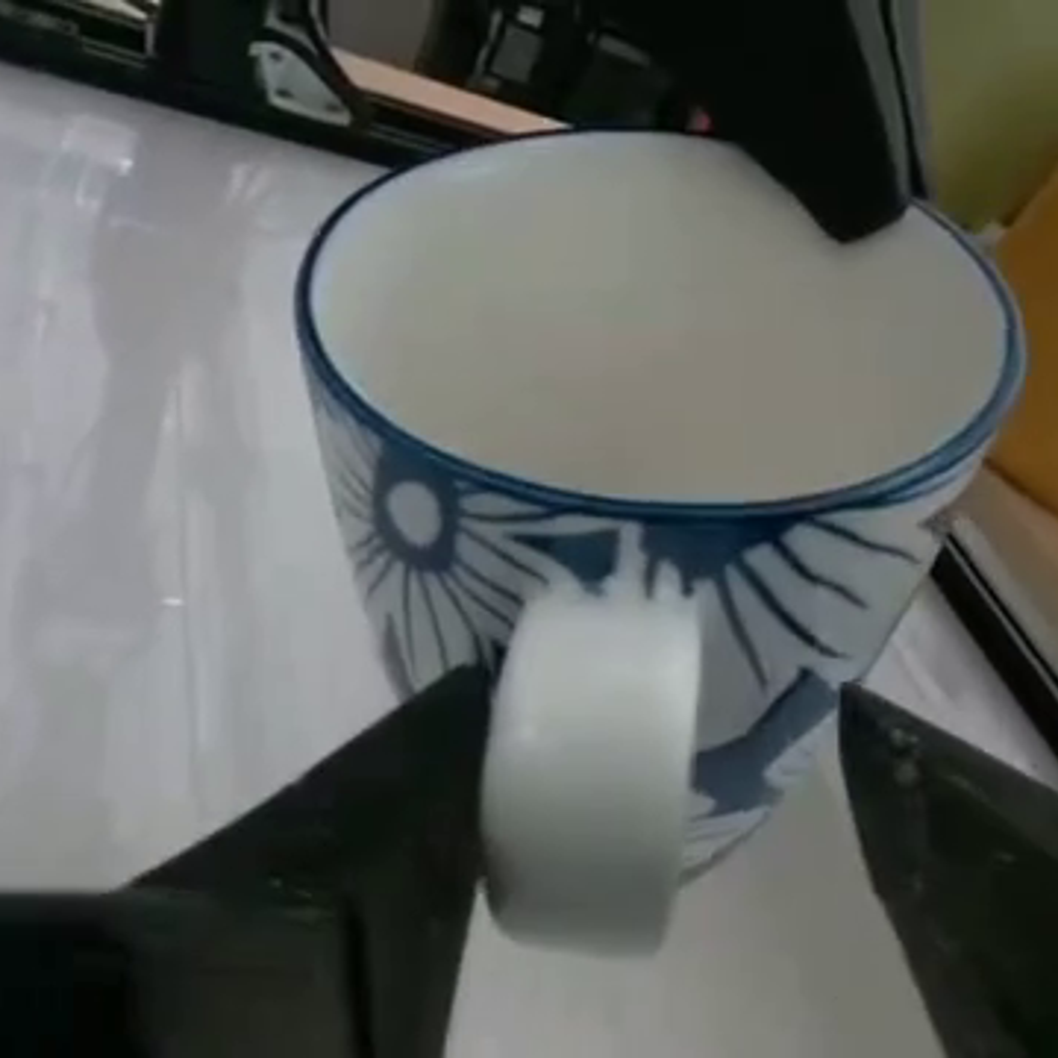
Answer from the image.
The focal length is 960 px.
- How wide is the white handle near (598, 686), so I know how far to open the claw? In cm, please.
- 1.9 centimetres
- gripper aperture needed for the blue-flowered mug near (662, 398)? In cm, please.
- 7.4 centimetres
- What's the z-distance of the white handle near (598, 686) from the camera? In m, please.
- 0.090 metres
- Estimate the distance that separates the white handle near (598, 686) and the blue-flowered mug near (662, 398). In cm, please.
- 6.6 centimetres
